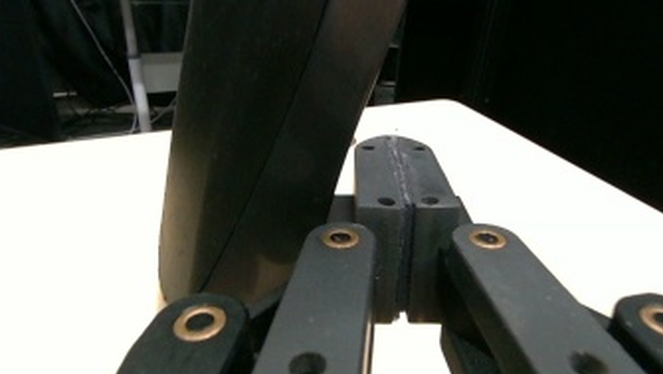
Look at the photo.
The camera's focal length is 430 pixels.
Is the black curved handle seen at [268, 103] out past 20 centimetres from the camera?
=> no
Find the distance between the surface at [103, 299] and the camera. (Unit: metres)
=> It's about 0.300 metres away.
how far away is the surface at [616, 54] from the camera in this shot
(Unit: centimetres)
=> Maybe 99.5 centimetres.
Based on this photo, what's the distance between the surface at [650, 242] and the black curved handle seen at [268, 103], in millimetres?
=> They're about 436 millimetres apart.
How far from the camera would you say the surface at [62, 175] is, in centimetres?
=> Roughly 42.8 centimetres.
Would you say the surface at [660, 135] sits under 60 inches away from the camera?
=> yes
